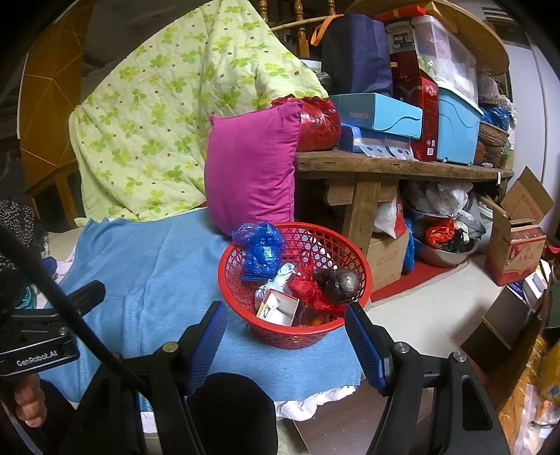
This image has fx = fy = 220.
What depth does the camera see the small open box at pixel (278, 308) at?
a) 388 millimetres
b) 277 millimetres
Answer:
b) 277 millimetres
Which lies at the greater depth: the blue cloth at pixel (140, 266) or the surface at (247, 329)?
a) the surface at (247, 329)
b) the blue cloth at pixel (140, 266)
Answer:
b) the blue cloth at pixel (140, 266)
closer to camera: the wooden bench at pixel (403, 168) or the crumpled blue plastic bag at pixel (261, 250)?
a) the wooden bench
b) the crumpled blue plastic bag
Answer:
b) the crumpled blue plastic bag
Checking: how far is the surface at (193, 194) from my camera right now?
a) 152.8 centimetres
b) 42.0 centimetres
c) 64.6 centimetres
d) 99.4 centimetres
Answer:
d) 99.4 centimetres
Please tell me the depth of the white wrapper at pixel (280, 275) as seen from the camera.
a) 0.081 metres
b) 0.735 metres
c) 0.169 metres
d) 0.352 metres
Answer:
d) 0.352 metres
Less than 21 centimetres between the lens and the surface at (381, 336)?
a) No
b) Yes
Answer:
b) Yes
